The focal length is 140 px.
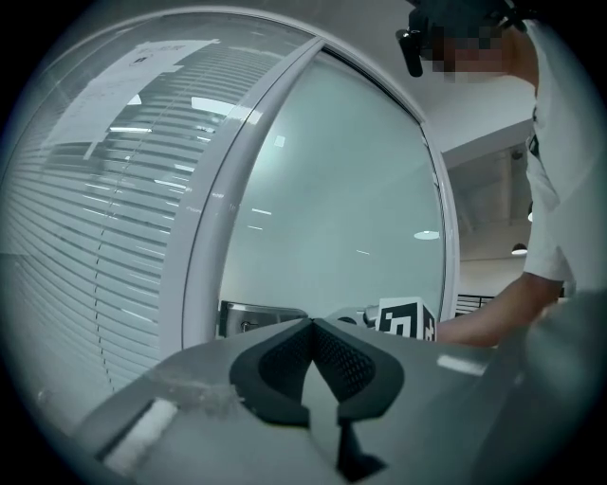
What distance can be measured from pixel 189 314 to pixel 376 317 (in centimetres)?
23.7

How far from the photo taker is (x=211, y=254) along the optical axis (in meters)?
0.15

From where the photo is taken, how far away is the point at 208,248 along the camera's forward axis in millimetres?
146

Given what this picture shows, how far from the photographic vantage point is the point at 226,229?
6.49 inches

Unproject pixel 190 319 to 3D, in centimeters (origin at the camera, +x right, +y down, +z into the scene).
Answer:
(-13.2, 8.6, 12.6)

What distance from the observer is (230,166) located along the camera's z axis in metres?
0.16

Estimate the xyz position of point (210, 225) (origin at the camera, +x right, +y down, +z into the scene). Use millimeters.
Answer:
(-111, -22, 147)

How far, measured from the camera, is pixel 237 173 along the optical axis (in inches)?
6.59

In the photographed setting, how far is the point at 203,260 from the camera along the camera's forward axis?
142mm

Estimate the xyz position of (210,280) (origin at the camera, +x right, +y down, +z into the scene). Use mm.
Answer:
(-112, 43, 147)

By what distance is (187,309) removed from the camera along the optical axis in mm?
126

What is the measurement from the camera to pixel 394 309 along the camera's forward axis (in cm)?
15.7

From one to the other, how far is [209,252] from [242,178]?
4.14 inches

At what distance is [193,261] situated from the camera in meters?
0.14
